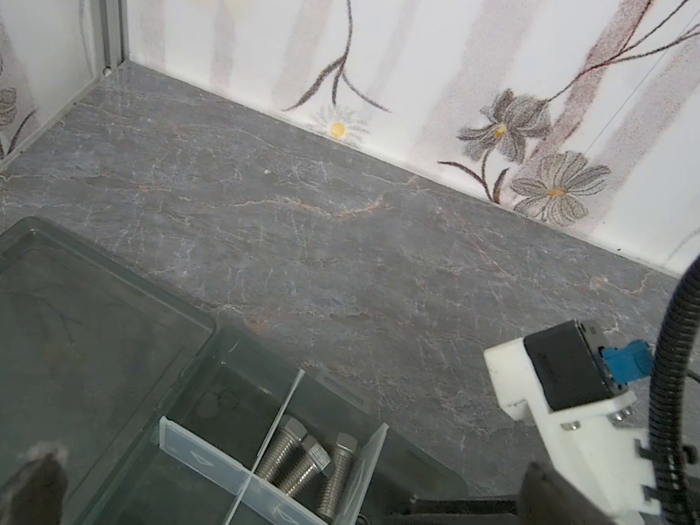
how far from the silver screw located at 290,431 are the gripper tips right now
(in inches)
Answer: roughly 9.7 inches
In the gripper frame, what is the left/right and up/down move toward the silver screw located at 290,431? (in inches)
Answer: 0.1 inches right / 7.2 inches down
